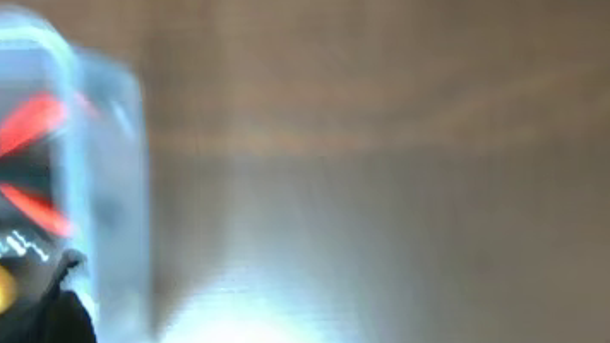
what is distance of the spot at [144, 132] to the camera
32.8 cm
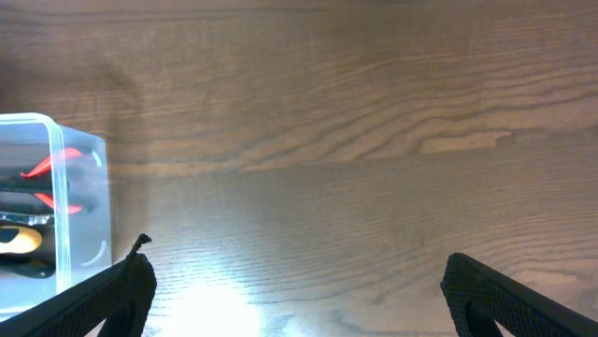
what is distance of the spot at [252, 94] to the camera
37.5 cm
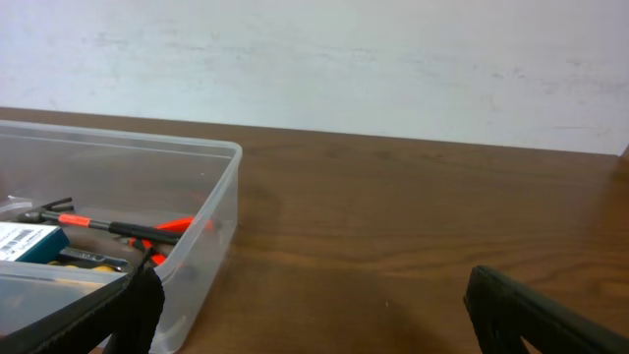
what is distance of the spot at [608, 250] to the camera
37.2 cm
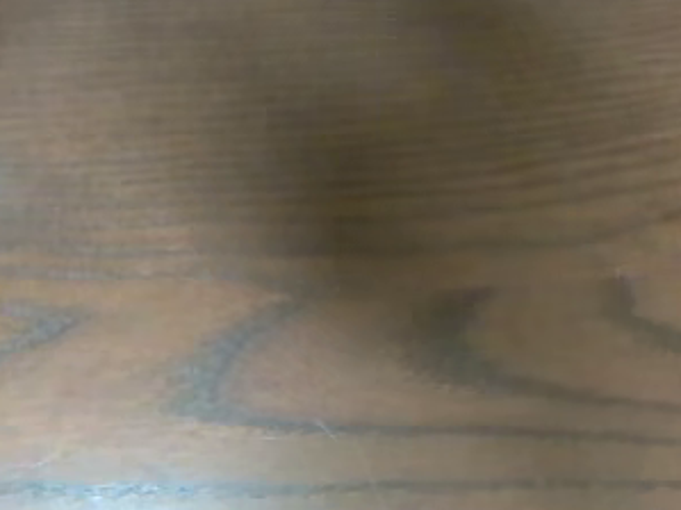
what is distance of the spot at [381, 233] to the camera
29.8 cm
